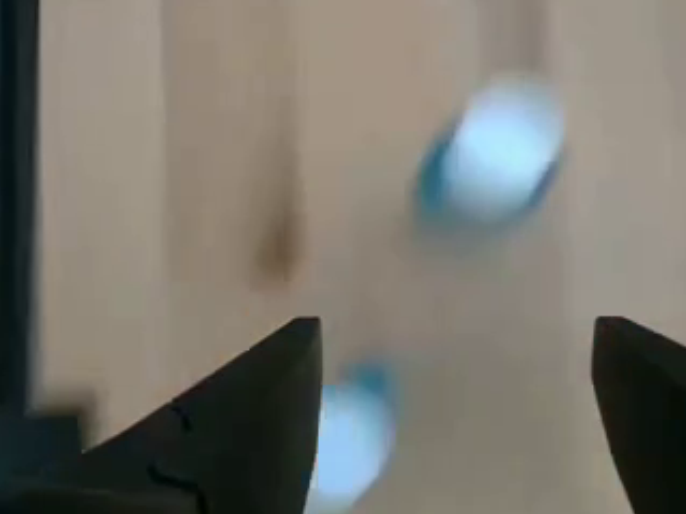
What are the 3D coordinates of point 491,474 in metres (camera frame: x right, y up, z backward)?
(0.050, -0.073, -0.233)

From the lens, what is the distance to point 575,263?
0.239 meters

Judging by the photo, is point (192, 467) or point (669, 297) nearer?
point (192, 467)

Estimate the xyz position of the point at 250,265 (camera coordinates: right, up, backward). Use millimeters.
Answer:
(-31, -3, -240)

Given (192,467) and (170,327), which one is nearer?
(192,467)

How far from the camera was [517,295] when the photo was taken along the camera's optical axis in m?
0.238

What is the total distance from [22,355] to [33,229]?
4.3 cm

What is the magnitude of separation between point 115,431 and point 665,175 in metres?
0.209

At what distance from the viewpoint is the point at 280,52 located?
24.7 cm

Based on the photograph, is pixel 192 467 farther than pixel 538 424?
No

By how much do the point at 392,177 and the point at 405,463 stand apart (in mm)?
97

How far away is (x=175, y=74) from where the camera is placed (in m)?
0.246

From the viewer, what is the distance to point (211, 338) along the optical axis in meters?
0.238

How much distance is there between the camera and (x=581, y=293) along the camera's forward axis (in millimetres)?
238

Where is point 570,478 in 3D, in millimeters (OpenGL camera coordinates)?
(77, -75, -232)

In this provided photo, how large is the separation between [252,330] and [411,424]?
0.062 m

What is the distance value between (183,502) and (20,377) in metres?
0.205

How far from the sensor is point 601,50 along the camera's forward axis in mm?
245

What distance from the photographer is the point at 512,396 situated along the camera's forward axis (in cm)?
23.5

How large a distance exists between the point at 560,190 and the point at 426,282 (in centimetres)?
5.8

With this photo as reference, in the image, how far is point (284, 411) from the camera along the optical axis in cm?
8.3
